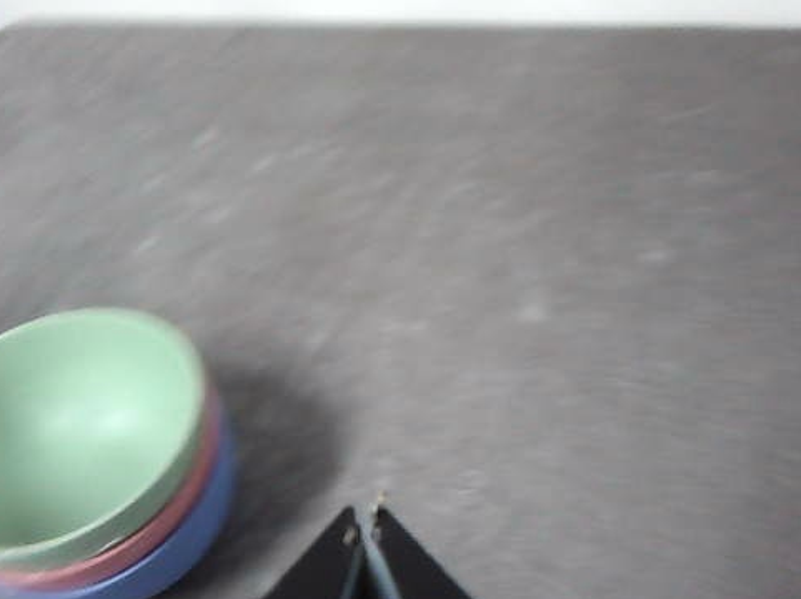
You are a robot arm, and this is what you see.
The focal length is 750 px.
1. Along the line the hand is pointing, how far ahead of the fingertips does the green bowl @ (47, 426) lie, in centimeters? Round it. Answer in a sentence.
The forward distance from the fingertips along the approach axis to the green bowl @ (47, 426) is 28 cm.
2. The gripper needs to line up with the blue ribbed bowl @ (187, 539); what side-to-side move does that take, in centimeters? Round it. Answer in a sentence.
With respect to the gripper tips, the lateral displacement of the blue ribbed bowl @ (187, 539) is 9 cm to the left.
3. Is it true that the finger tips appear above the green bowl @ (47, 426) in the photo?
No.
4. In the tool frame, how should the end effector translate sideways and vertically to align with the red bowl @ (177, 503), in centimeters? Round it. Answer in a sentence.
It's 9 cm to the left and 11 cm down in the gripper's frame.
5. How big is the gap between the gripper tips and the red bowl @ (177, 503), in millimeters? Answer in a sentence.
The distance separating the red bowl @ (177, 503) from the fingertips is 242 mm.
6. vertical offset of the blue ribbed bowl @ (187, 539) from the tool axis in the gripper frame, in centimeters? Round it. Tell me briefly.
Go 14 cm down.
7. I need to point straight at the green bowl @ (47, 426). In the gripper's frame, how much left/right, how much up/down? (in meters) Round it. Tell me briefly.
Shift 0.18 m to the left and 0.11 m down.
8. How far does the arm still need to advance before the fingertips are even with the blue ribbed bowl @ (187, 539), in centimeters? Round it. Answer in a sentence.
In the gripper's forward direction, the gap from the tips to the blue ribbed bowl @ (187, 539) measures 21 cm.
